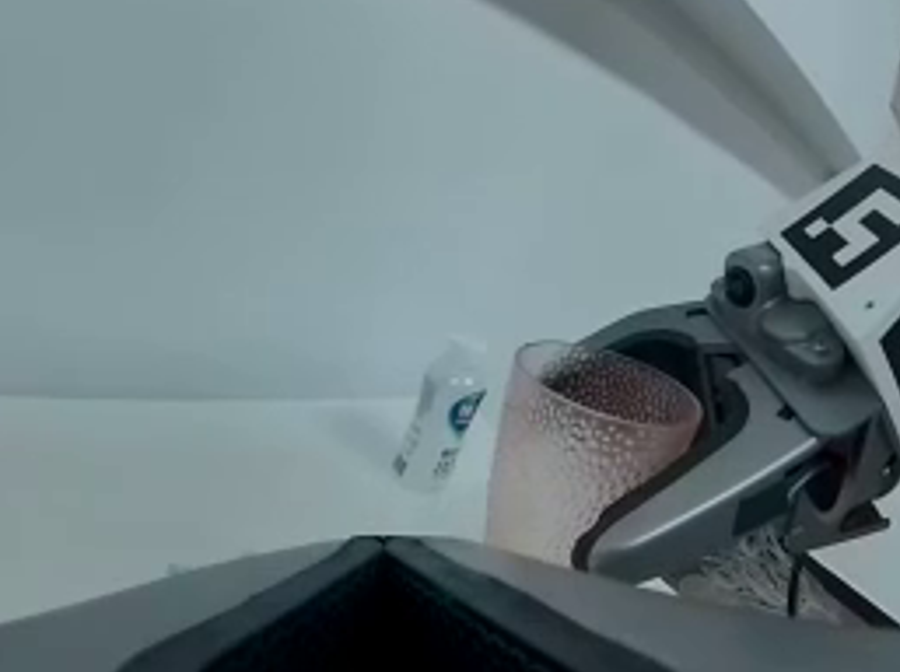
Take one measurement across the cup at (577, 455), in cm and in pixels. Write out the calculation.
True size ≈ 5.6 cm
Edges: (498, 436), (654, 475)
Size in pixels = √((654 - 498)² + (475 - 436)²) = 161 px
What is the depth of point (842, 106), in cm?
93.9
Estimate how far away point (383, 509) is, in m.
0.535
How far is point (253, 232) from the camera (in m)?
0.610
